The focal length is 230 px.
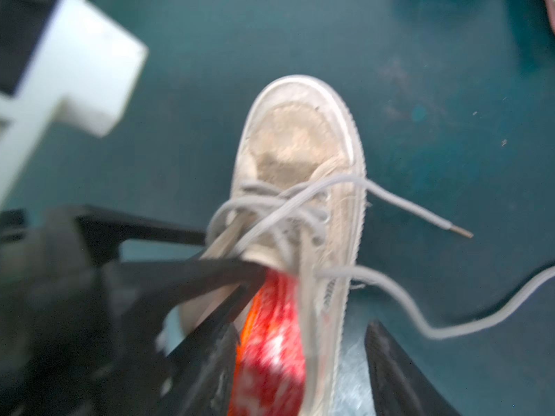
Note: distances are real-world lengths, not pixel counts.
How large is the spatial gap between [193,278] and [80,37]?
0.079 meters

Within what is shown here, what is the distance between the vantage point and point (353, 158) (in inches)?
5.81

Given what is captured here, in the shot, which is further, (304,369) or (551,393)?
(551,393)

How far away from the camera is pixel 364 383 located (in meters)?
0.171

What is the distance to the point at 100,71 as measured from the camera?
0.076 m

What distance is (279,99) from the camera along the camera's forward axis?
17.1 centimetres

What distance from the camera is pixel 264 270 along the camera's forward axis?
12.9 centimetres

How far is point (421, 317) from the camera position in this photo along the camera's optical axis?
6.65 inches

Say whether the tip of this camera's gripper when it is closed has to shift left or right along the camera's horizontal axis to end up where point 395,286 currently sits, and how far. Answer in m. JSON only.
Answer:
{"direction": "right", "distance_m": 0.081}

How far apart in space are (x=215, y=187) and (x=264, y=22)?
17.3 cm

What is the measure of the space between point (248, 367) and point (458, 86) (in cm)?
25.2

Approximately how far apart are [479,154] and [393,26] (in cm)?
13.6

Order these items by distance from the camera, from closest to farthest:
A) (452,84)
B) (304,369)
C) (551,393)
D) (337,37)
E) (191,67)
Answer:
(304,369) < (551,393) < (452,84) < (337,37) < (191,67)

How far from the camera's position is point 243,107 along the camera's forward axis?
236 millimetres

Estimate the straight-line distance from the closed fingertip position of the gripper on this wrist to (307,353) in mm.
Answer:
27

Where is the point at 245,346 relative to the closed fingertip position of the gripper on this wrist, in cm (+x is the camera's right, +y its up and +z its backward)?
(-2.8, -1.8, -3.0)

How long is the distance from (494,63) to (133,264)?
0.945 feet

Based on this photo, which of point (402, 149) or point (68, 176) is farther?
point (68, 176)

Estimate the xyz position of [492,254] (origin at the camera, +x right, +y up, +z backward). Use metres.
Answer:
(0.160, -0.033, -0.164)

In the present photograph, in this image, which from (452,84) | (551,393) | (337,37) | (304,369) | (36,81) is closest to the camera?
(36,81)

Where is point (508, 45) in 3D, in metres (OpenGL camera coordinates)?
(0.198, 0.130, -0.184)

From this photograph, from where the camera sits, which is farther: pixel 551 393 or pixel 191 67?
pixel 191 67

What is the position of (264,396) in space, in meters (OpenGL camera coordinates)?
(-0.006, -0.087, -0.117)

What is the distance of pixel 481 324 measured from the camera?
15.9cm

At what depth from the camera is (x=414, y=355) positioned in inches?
6.54

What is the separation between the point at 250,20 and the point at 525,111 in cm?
26.8

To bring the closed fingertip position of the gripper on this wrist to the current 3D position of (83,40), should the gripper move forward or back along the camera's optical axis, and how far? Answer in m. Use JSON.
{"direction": "back", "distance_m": 0.022}
